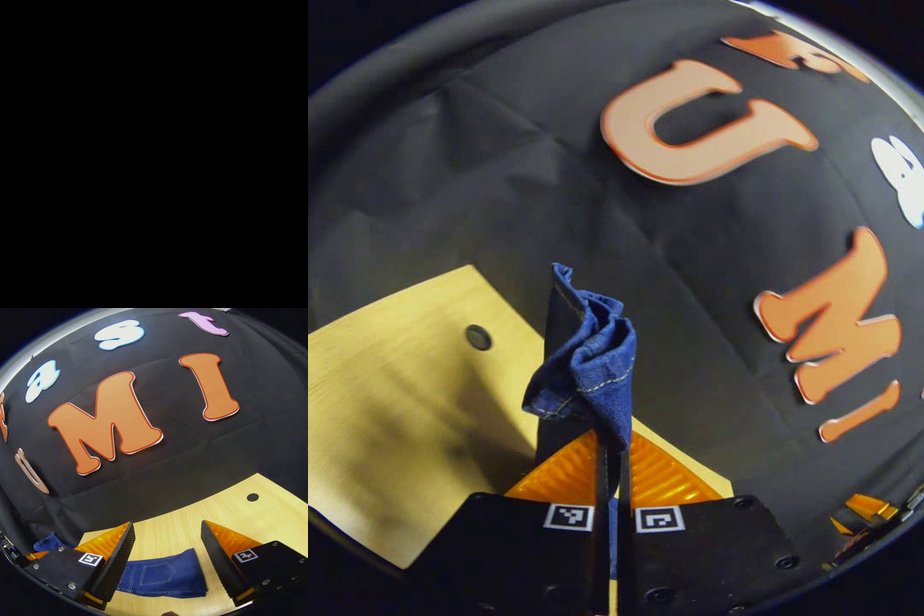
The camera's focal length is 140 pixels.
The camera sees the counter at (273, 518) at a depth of 307 mm.
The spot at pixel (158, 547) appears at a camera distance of 436 mm.
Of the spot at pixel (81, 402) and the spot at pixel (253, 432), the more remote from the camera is the spot at pixel (253, 432).
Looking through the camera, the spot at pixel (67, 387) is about 360 mm away.
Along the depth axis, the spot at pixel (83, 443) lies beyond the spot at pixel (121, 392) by 61 mm.
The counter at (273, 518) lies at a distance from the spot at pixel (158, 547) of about 456 mm.
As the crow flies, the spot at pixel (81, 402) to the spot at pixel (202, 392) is 417 mm.
